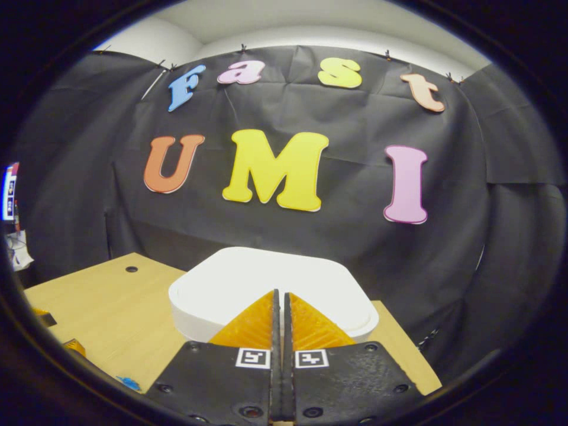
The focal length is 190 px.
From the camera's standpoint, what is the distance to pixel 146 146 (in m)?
0.714

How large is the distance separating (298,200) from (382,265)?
0.406 meters

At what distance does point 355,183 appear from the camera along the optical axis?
0.601 metres

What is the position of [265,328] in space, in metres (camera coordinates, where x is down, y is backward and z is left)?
(0.077, -0.092, 0.011)

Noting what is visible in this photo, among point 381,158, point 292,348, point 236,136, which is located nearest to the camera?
point 292,348

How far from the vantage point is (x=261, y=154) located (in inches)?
25.45

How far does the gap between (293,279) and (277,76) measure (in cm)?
88.4

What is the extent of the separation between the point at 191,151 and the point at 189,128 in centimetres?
14.3

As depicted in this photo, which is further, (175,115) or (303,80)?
(175,115)

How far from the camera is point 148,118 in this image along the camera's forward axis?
70.7 cm

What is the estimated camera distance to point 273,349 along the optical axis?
70 mm

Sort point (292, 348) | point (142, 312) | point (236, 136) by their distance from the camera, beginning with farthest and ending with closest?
1. point (236, 136)
2. point (142, 312)
3. point (292, 348)

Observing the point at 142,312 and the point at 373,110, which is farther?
the point at 373,110

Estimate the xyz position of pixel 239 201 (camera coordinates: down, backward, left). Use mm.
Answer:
(-48, -667, 160)

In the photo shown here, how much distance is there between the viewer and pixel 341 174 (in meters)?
0.611

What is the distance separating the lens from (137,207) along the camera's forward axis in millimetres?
725

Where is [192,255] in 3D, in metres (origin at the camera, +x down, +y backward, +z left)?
(0.194, -0.695, 0.375)

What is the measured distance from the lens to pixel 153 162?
71.1cm

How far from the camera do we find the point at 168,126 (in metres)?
0.706

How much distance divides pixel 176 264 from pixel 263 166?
604 millimetres

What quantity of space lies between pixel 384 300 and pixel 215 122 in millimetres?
1078

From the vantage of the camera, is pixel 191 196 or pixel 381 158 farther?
pixel 191 196

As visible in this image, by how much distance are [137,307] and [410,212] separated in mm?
947
